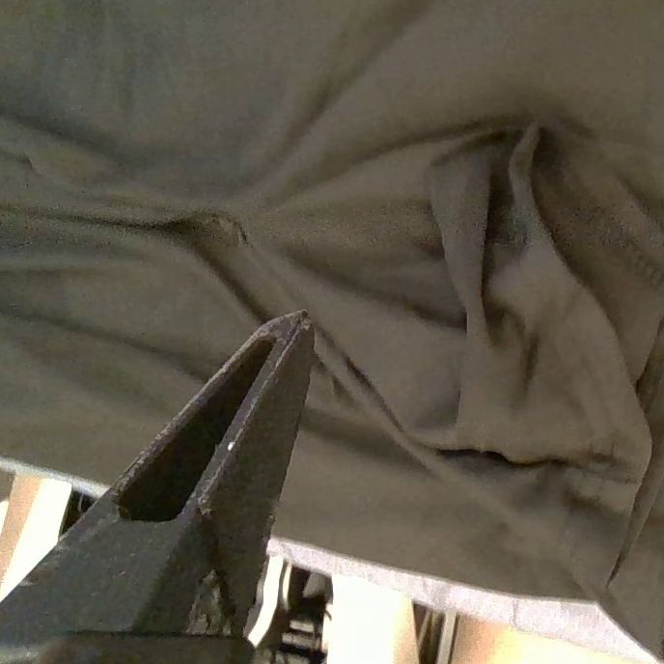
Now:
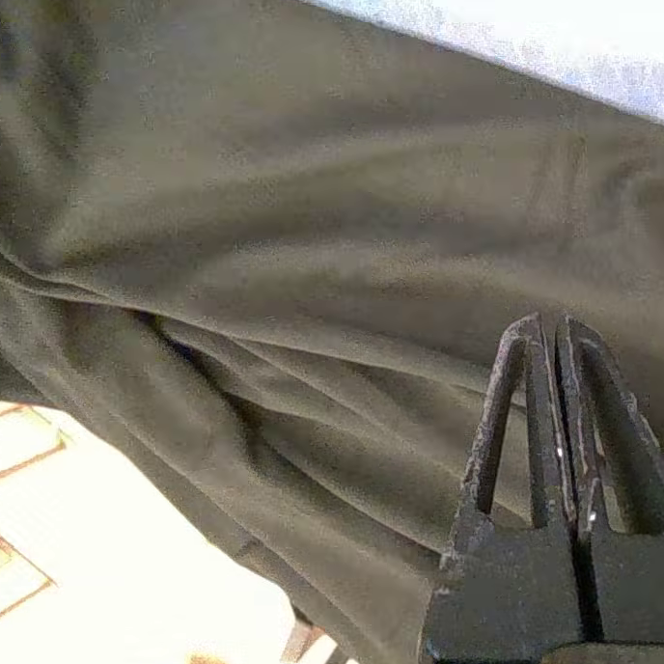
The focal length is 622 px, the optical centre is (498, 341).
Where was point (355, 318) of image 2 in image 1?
out of view
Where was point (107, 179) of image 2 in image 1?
out of view
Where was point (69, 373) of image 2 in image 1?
out of view
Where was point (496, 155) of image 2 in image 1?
out of view
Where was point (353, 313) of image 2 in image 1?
out of view
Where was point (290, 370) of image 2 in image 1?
out of view
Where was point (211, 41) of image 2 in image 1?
out of view
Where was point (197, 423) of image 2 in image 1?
out of view
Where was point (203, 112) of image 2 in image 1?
out of view
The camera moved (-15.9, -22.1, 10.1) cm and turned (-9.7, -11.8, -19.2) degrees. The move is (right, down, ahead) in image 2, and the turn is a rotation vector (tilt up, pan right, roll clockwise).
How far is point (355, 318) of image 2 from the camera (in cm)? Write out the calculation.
Match in image 1: out of view, so can't triangulate
Depth by eye ≈ 17.7 cm
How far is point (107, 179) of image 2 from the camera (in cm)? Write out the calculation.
Match in image 1: out of view, so can't triangulate
Depth by eye ≈ 20.1 cm
